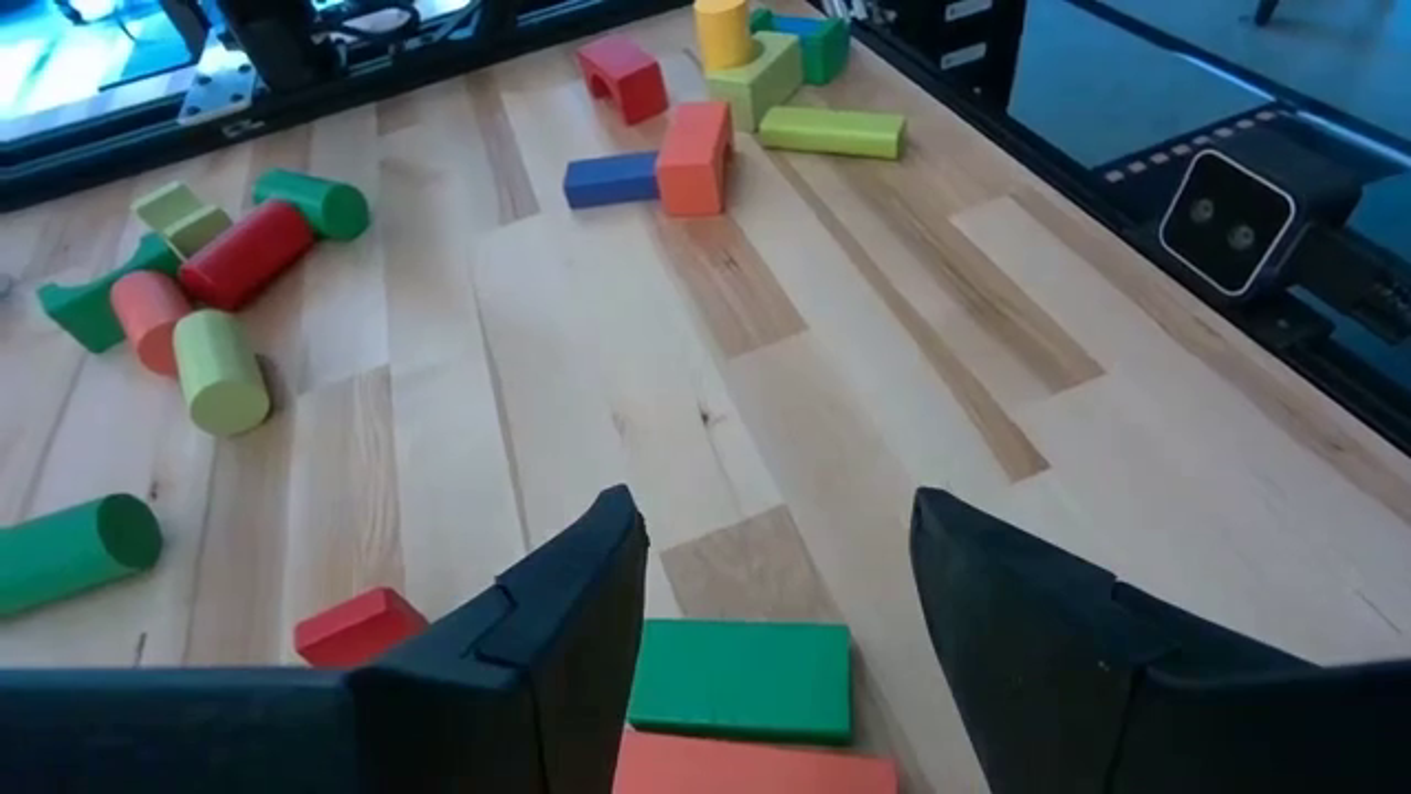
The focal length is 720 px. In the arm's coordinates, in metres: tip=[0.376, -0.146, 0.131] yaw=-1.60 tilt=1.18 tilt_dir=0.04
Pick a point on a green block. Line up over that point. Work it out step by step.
Green block: at (741, 676)
Where the gripper would land: (819, 770)
Error right in the image ≈ -0.019 m
Error up in the image ≈ 0.025 m
Image right, in the arm's axes = (cos(yaw), sin(yaw)) = (cos(-1.60), sin(-1.60)) = (-0.029, -1.000)
Image up, in the arm's axes = (-sin(yaw), cos(yaw)) = (1.000, -0.029)
Move = error right × image right + error up × image up = -0.019 × (-0.029, -1.000) + 0.025 × (1.000, -0.029) = (0.026, 0.018) m
Target = tip + move = (0.376, -0.146) + (0.026, 0.018) = (0.402, -0.128) m
Distance to move = √(0.026² + 0.018²) = 0.032 m
Lined up to begin with (within 0.02 m)? 0.032 ≥ 0.02, so no
